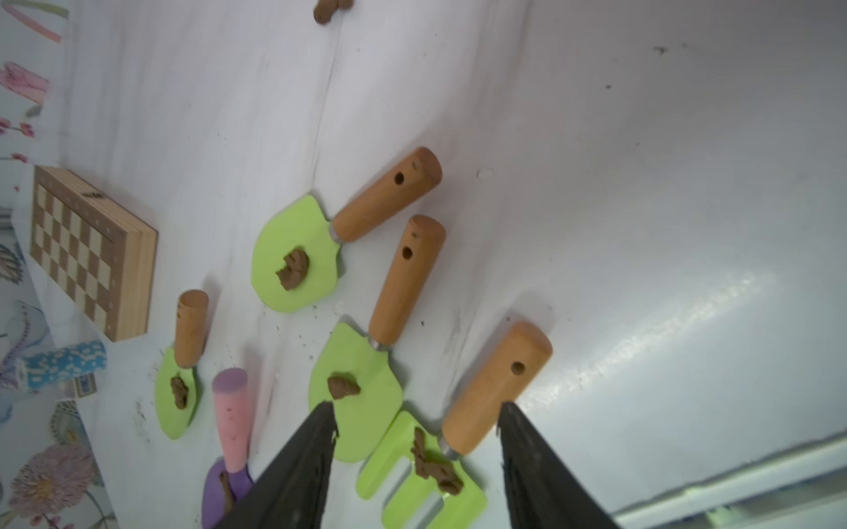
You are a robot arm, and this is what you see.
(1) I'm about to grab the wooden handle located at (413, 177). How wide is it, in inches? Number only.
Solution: 0.8
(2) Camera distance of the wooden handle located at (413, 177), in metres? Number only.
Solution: 0.156
